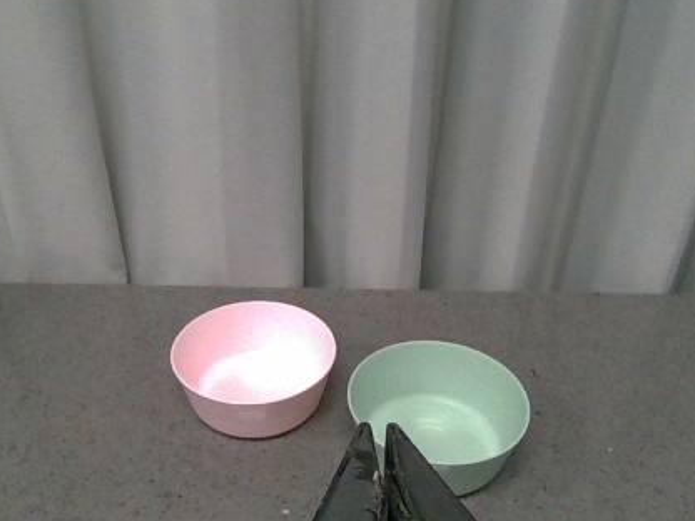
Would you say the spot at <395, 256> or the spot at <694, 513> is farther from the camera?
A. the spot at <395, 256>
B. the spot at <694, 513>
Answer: A
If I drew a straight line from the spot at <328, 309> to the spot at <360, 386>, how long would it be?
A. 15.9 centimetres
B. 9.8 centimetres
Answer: A
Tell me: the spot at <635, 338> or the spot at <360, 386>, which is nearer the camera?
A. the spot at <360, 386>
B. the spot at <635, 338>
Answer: A
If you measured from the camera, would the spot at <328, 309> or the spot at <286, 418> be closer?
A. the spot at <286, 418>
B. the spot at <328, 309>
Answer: A
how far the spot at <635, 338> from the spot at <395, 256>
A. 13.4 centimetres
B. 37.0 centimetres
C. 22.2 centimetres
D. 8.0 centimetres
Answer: C
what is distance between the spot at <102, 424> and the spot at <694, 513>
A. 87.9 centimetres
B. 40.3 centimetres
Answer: B
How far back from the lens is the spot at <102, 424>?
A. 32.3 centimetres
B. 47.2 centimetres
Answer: B
